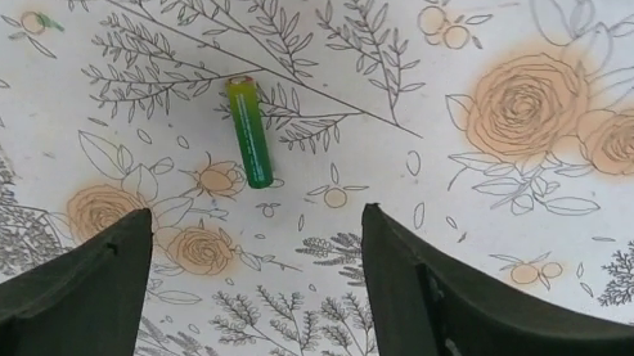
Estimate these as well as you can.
Along the tool axis, the green battery seen at (242, 95) sits beyond the tool tip by 2.0 in.
I need to move sideways to line up with the green battery seen at (242, 95), and the move is 0.2 in left.
